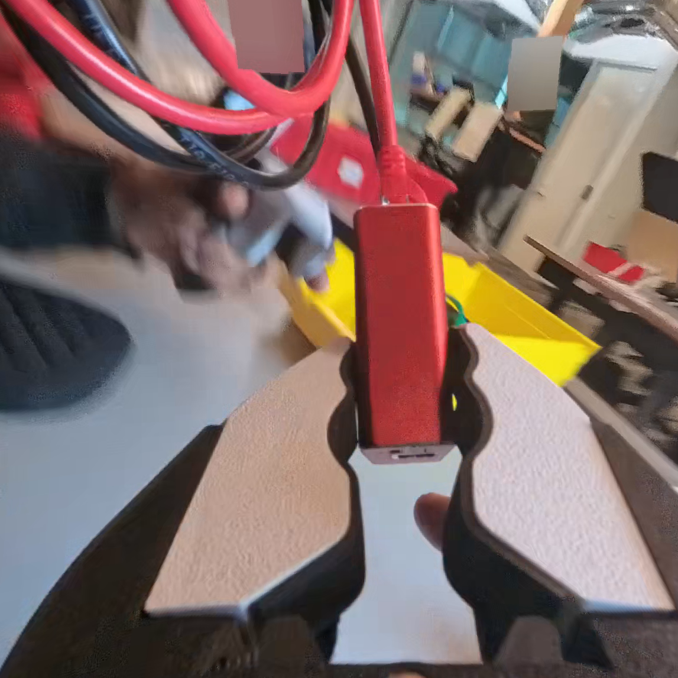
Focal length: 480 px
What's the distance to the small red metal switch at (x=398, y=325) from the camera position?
About 11.6 cm
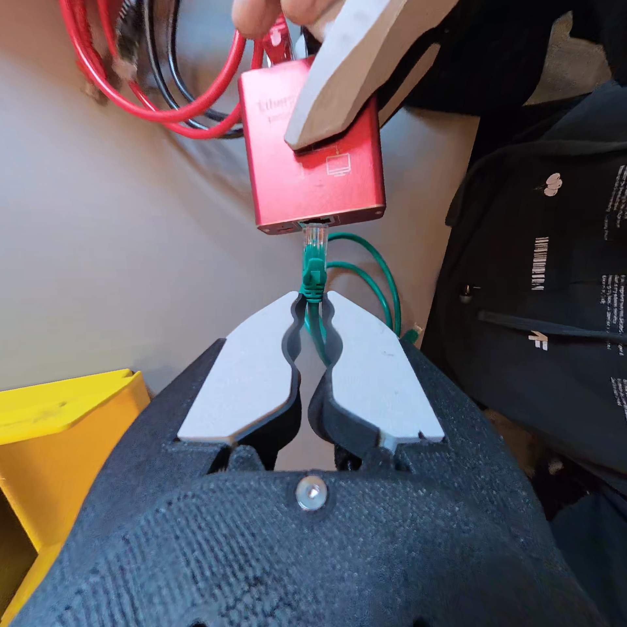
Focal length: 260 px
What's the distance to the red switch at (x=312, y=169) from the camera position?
About 11.0 cm
